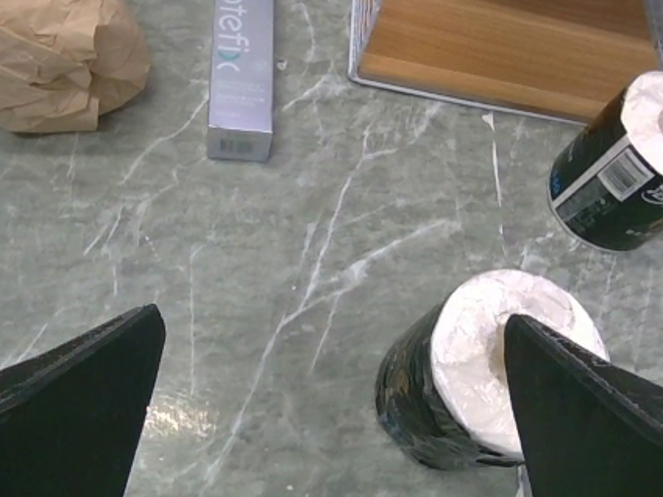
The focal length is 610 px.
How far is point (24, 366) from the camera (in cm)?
10.4
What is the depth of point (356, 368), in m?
0.398
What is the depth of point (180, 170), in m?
0.426
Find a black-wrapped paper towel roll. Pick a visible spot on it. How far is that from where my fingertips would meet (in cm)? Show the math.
Where the fingertips would meet: at (330, 325), depth ≈ 14.9 cm
Black-wrapped paper towel roll: at (442, 398), depth ≈ 29.7 cm
Forward = object depth - fingertip depth = 29.7 - 14.9 = 14.8 cm
Right of the fingertips ≈ 4.8 cm
Down from the fingertips ≈ 5.3 cm
Total distance = √(forward² + right² + down²) = √(14.8² + 4.8² + 5.3²) = 16.4 cm
